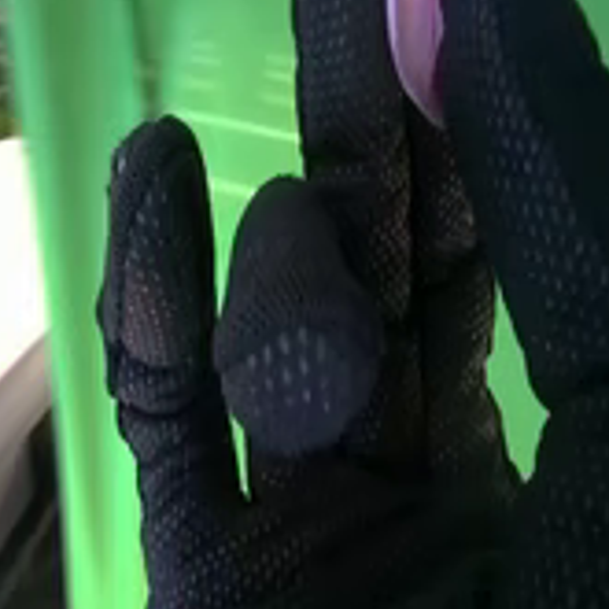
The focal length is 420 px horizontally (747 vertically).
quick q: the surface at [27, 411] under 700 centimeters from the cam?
yes
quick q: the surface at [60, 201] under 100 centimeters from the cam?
yes
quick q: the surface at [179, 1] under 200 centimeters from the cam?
yes
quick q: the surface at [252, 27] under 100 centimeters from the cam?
yes
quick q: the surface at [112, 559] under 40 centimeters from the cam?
no
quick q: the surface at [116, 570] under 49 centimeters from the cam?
no
